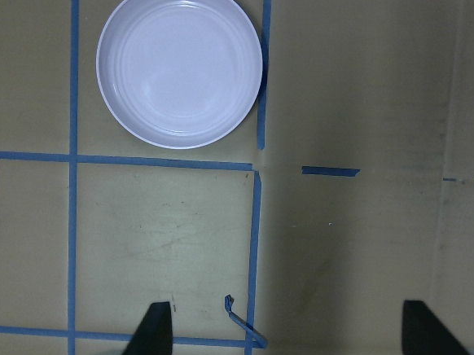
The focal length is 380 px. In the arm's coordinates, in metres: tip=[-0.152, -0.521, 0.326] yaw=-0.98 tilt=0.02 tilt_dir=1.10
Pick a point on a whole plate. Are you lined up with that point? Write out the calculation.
Whole plate: pixel (180, 59)
Where the gripper would land: (272, 192)
Offset right in the picture: about -0.112 m
Offset up in the picture: about 0.170 m
Picture right, in the arm's axes = (cos(yaw), sin(yaw)) = (cos(-0.98), sin(-0.98)) = (0.557, -0.830)
Picture up, in the arm's axes = (-sin(yaw), cos(yaw)) = (0.830, 0.557)
Move = offset right * picture right + offset up * picture up = -0.112 * (0.557, -0.830) + 0.170 * (0.830, 0.557) = (0.079, 0.188) m
New position = tip + move = (-0.152, -0.521) + (0.079, 0.188) = (-0.073, -0.333) m
Distance to move = sqrt(0.079^2 + 0.188^2) = 0.204 m
Lined up (within 0.02 m)? 0.204 >= 0.02, so no
